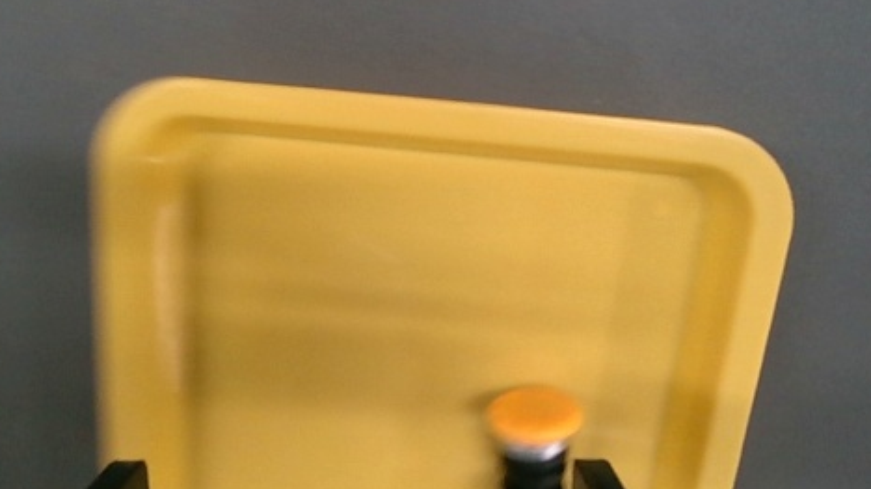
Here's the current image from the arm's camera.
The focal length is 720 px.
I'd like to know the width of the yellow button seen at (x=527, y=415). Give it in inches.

1.5

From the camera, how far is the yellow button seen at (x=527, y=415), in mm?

300

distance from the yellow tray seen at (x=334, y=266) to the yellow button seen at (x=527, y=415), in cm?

10.3

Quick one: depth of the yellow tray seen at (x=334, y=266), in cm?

31.4

